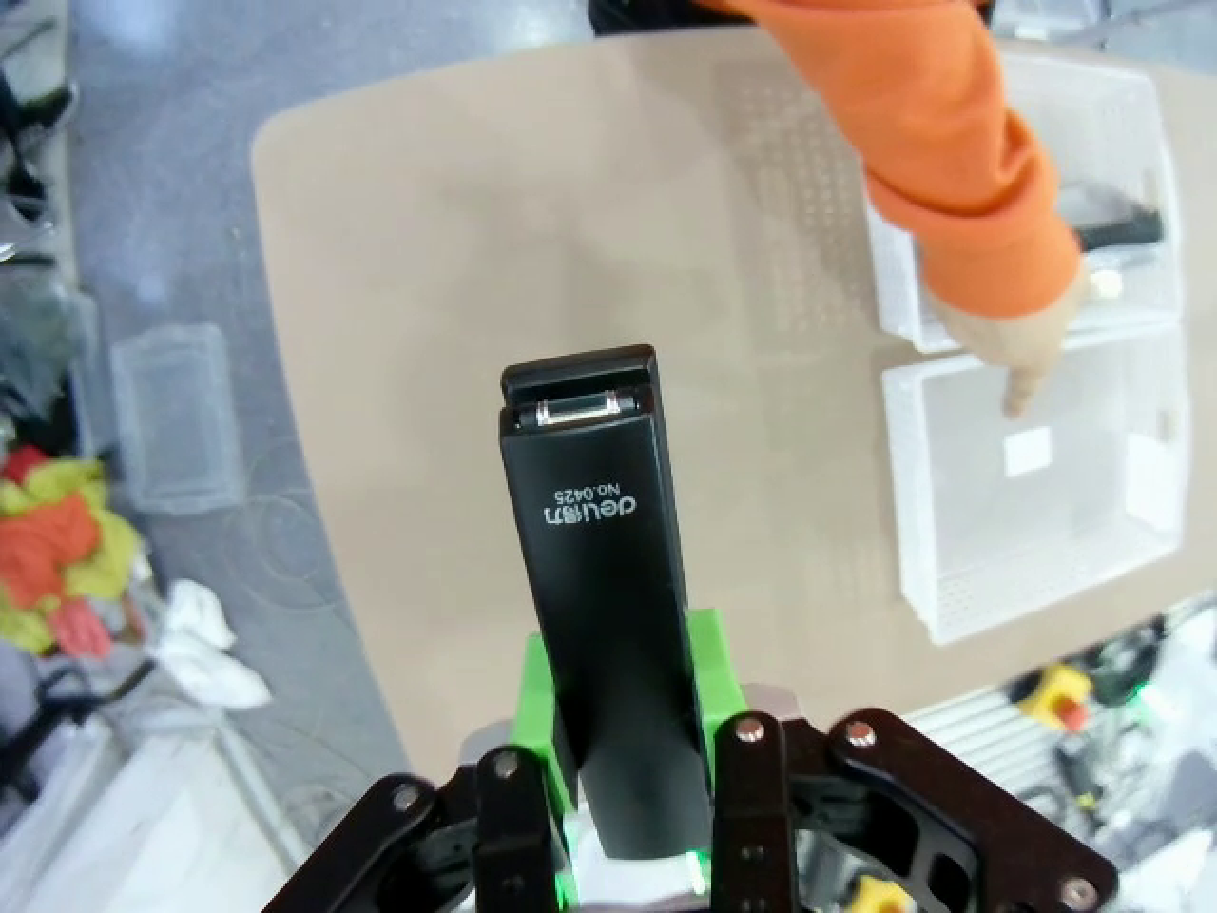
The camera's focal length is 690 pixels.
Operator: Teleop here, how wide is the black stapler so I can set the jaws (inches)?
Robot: 1.0
